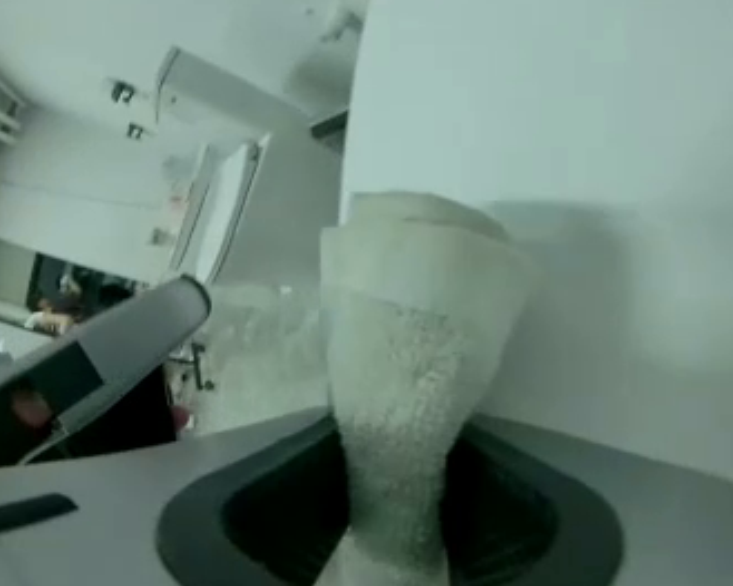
Q: Checking: how far is the rolled white cloth at x=413, y=333 from my camera right now in cm? Round it.
A: 8 cm
Q: What depth does the camera see point x=170, y=299 at in cm? Round it.
A: 13 cm
Q: How far away from the viewer does point x=210, y=201 sit in cm? Round it.
A: 135 cm
Q: Can you tell how far point x=344, y=123 is from the camera in cm? Round it.
A: 136 cm
